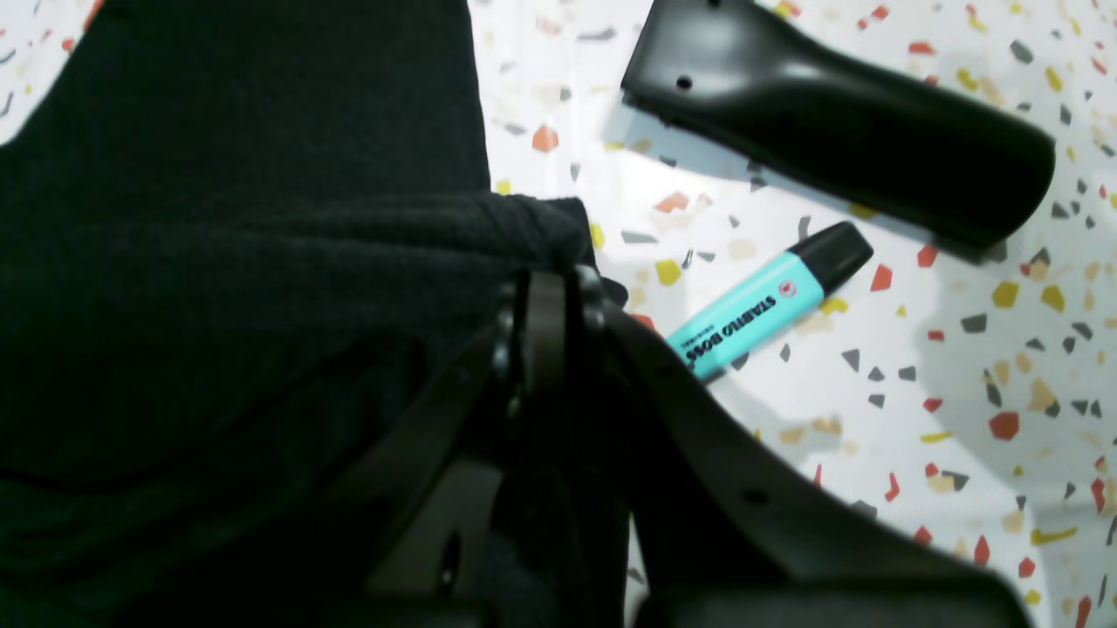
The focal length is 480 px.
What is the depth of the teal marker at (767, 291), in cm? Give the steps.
Physical size ~ 2.5 cm
Opposite edges: (755, 274), (790, 323)
Apparent size = sqrt((790 - 755)**2 + (323 - 274)**2) = 60 px
Depth = focal length * physical size / apparent size = 480 * 2.5 / 60 = 20.0 cm
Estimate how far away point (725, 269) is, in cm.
21.8
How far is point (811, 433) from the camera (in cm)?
20.8
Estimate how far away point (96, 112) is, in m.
0.210
